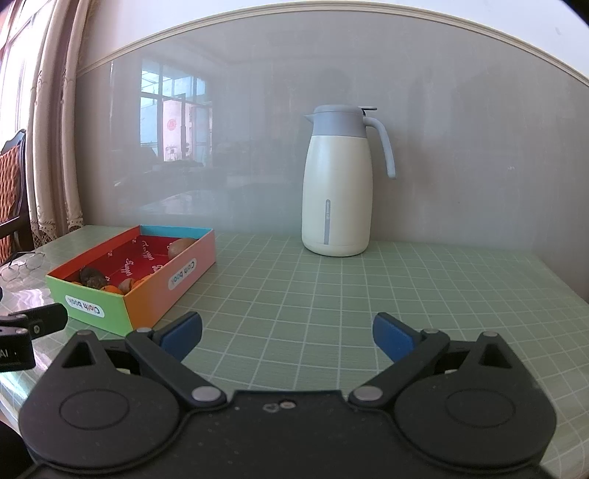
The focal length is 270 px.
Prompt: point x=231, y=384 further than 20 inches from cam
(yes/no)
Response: no

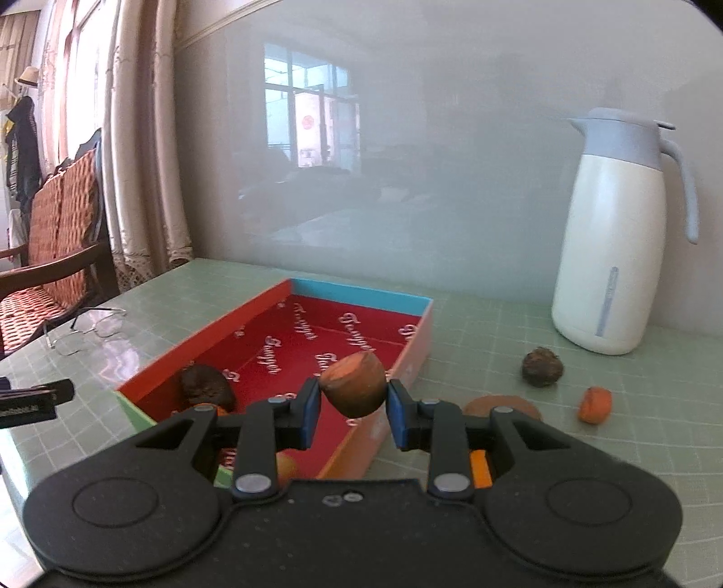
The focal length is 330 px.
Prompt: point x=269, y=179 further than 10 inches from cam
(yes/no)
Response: yes

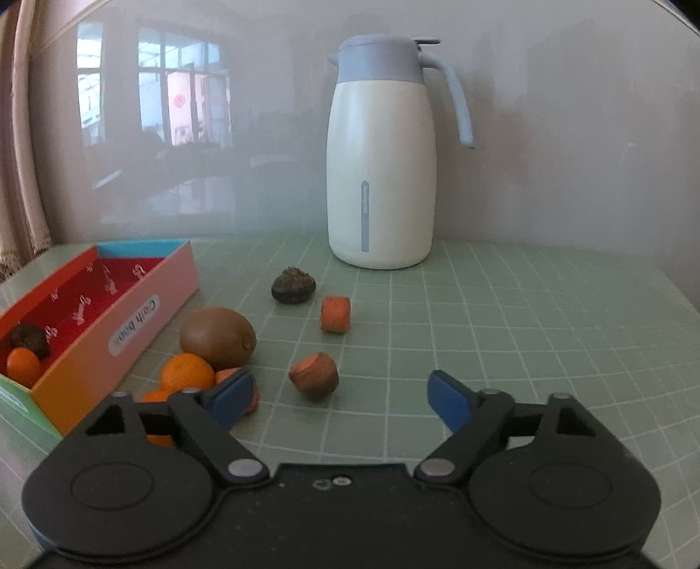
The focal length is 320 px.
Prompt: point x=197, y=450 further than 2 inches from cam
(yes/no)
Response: yes

